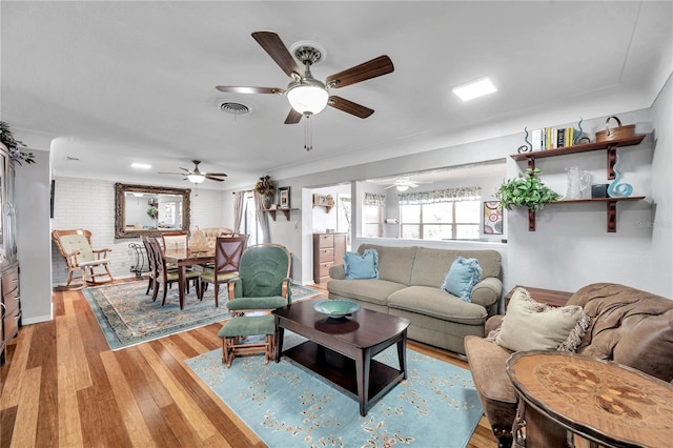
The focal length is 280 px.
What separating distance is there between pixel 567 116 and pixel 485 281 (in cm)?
181

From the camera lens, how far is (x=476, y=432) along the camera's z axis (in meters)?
1.74

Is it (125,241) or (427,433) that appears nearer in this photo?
(427,433)

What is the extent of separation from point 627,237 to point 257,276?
3.62 meters

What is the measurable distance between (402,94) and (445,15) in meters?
0.98

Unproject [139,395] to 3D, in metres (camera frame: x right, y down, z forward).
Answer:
(-1.47, 1.28, 2.07)

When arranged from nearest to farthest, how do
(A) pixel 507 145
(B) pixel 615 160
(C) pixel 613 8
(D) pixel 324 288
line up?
(C) pixel 613 8 → (B) pixel 615 160 → (A) pixel 507 145 → (D) pixel 324 288

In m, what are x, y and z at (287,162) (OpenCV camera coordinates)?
(-0.96, -1.21, 5.46)

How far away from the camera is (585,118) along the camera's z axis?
8.71 feet

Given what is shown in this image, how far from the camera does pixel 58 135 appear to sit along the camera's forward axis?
11.9 feet

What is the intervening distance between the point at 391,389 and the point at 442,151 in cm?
286

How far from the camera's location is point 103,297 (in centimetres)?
477

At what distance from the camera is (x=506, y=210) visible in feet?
10.6

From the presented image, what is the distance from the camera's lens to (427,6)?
1.49 metres

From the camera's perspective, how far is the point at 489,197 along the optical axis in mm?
6730

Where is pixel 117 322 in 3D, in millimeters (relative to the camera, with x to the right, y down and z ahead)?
(-2808, 1259, 3570)

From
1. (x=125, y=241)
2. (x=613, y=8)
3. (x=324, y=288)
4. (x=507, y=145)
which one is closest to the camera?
(x=613, y=8)

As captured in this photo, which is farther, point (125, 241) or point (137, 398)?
point (125, 241)

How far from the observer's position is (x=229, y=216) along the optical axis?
27.3ft

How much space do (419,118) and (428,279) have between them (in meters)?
1.95

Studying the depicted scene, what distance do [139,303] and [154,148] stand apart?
2.43 m

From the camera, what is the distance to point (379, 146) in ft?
14.0
